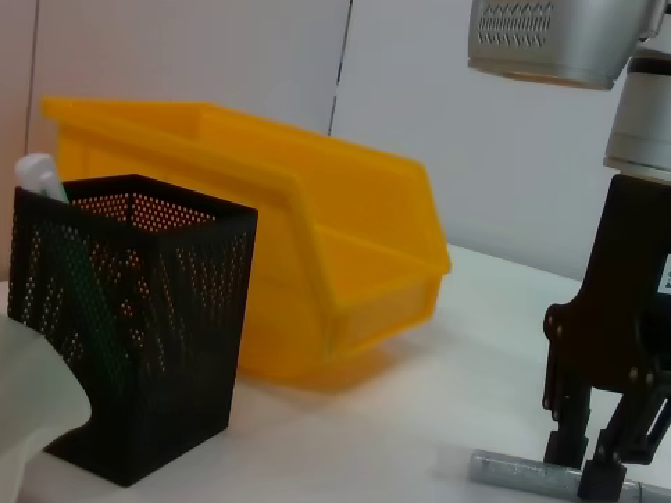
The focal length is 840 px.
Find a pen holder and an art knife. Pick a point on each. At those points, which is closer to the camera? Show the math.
Pen holder: pixel (127, 320), depth: about 33.3 cm
Art knife: pixel (516, 473), depth: about 40.5 cm
Depths: 33.3 < 40.5
Answer: pen holder
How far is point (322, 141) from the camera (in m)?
0.57
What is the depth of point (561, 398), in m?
0.40
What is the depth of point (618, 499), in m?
0.39
